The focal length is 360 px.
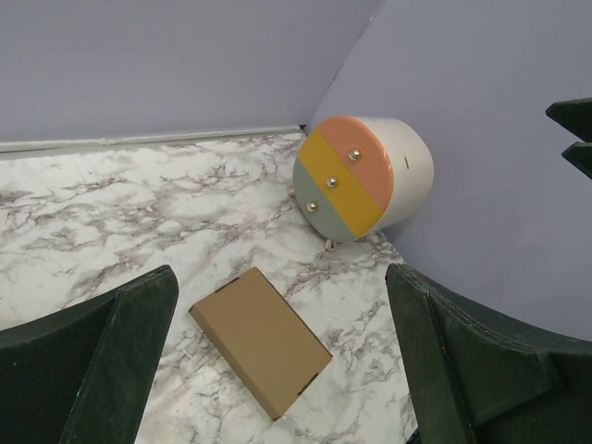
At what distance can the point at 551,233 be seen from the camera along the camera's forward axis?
0.705 metres

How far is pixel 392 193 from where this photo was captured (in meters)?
0.632

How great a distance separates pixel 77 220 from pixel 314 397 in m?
0.461

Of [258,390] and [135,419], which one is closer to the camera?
[135,419]

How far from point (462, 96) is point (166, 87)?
23.43 inches

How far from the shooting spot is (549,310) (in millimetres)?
742

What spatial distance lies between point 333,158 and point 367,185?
90 millimetres

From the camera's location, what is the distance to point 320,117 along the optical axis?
3.387 feet

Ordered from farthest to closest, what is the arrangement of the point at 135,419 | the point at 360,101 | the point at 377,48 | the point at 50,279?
the point at 360,101
the point at 377,48
the point at 50,279
the point at 135,419

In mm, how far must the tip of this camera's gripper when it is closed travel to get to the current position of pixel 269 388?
419

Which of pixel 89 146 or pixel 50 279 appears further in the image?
pixel 89 146

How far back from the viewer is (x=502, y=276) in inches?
31.10

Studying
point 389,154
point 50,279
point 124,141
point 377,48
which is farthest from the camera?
point 377,48

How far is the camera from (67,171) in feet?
1.961

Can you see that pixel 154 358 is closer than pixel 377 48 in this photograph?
Yes

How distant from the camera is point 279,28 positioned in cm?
71.4

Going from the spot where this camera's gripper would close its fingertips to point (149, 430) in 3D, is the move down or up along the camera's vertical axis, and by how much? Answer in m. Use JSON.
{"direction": "down", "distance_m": 0.232}

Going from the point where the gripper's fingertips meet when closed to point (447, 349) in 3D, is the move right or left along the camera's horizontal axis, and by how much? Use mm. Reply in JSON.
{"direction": "right", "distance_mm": 45}

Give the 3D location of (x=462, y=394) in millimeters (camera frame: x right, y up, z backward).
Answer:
(39, -40, -85)

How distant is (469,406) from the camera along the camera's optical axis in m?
0.082

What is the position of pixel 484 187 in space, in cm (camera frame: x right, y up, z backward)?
(39.4, 8.4, -76.9)

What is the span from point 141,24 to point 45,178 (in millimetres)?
285

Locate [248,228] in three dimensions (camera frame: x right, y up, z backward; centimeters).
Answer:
(-10.0, -0.2, -71.2)

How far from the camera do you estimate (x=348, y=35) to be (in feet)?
2.792

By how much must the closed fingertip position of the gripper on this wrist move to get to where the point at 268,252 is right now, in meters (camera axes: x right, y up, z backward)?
(-0.052, -0.032, -0.550)

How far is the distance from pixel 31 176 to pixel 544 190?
904 millimetres

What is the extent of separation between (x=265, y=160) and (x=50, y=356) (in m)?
0.815
